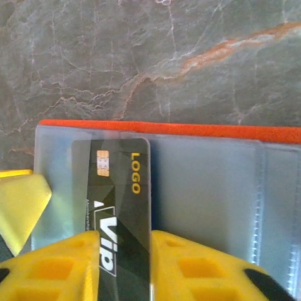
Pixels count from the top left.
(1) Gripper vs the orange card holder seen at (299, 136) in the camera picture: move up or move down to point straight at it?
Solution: up
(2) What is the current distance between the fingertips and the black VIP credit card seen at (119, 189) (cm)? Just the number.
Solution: 2.0
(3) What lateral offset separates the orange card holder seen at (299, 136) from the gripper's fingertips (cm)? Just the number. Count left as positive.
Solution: -5.2
